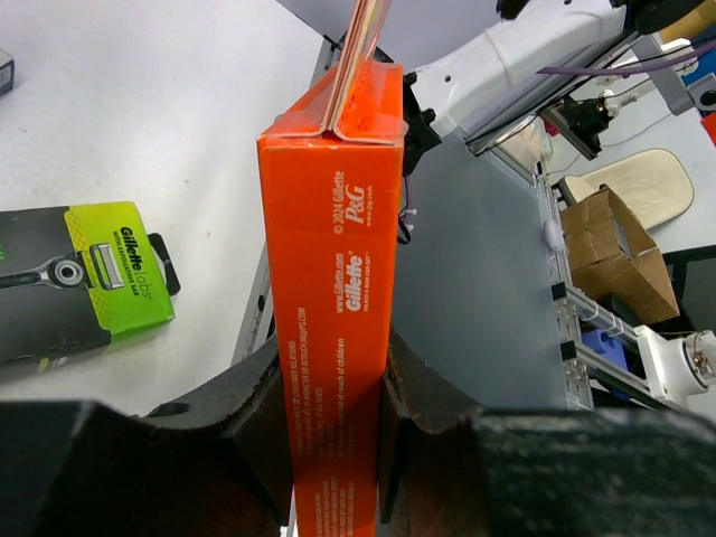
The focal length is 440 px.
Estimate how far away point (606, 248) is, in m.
1.10
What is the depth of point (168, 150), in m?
0.43
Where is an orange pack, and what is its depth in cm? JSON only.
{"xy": [331, 153], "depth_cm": 7.2}
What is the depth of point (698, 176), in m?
2.13
